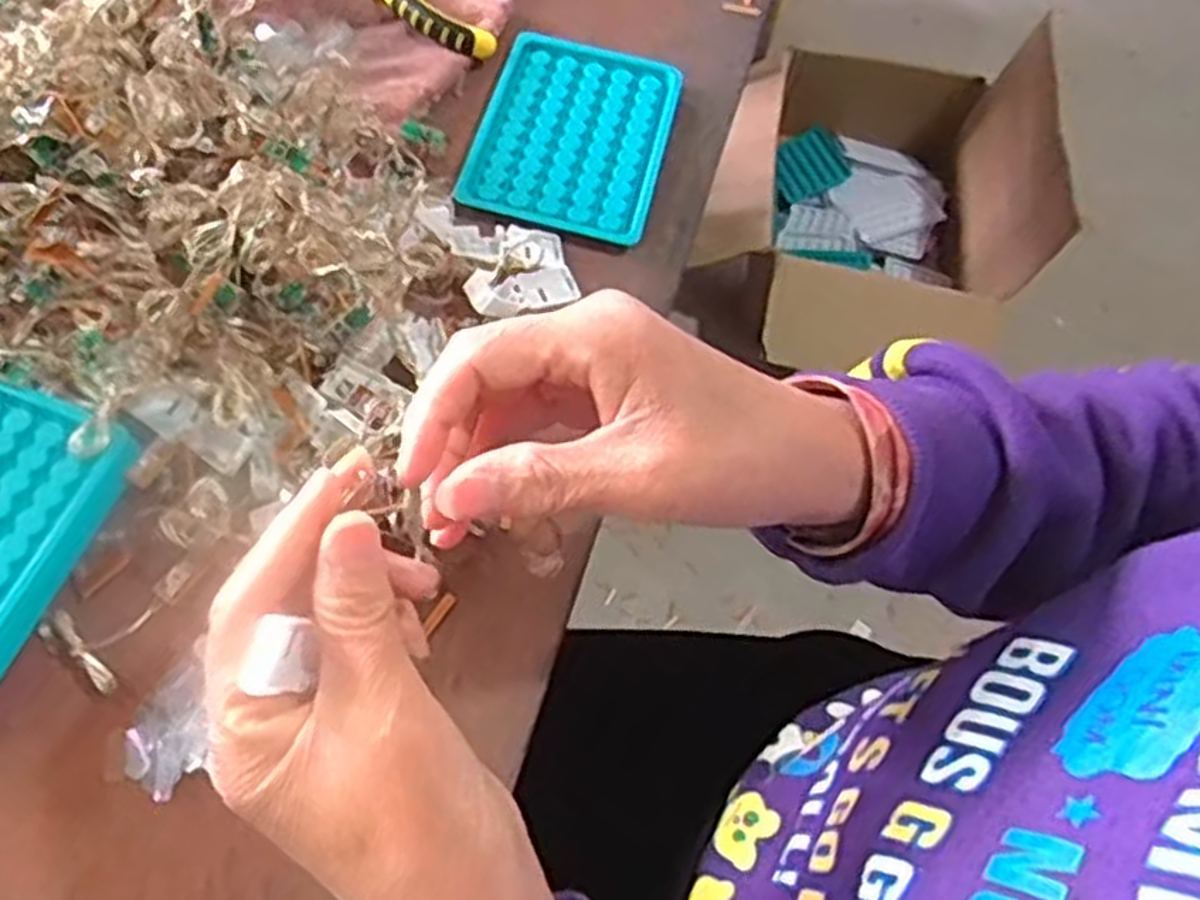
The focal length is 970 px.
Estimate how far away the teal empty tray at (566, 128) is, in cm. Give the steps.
Edges: (481, 113), (663, 162)
Real span ~ 10.0 cm
Apparent span = sqrt((663 - 481)**2 + (162 - 113)**2) = 188 px
Depth = focal length * real span / apparent span = 970 * 10.0 / 188 = 51.6 cm
